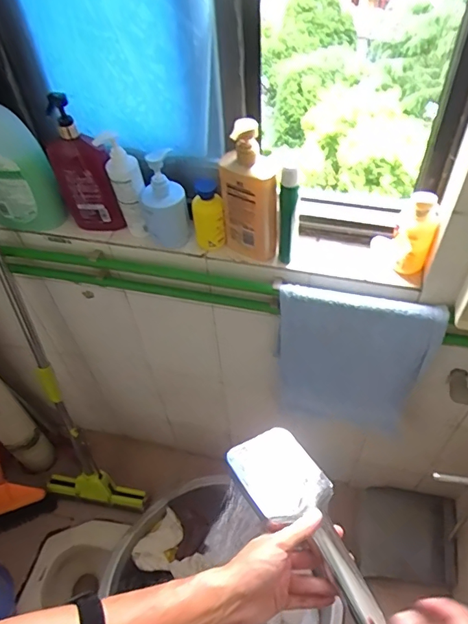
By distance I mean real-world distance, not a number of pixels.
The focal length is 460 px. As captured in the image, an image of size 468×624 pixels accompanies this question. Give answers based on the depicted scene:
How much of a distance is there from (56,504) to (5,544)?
192 millimetres

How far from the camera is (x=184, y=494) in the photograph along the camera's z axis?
54.10 inches

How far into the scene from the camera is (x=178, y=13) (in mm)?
734

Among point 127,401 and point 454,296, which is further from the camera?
point 127,401

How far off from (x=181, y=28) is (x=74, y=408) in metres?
1.112

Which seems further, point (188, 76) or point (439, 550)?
point (439, 550)

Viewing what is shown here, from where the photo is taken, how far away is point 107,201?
2.931 feet

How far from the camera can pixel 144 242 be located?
36.50 inches

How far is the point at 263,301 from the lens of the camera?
3.001 ft

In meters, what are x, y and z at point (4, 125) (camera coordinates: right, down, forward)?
(-0.399, -0.323, 0.862)

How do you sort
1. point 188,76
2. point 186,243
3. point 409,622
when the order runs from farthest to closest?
point 186,243, point 188,76, point 409,622

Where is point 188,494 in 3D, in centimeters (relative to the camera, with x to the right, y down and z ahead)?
(-13.5, 55.4, 136.9)

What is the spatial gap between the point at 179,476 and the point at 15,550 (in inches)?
21.87

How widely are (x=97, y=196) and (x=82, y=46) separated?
0.768ft

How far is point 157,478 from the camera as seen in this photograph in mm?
1598

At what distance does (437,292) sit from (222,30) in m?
0.538

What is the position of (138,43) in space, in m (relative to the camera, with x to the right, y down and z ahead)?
(-0.145, -0.410, 0.758)

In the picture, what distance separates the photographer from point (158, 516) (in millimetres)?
1353

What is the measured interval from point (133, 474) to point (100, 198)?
106.4 cm

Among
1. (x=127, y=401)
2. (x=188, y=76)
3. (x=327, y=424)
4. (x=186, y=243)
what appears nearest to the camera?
(x=188, y=76)

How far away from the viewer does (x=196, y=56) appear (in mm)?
764

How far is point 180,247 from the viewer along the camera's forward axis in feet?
3.014

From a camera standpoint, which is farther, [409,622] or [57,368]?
[57,368]
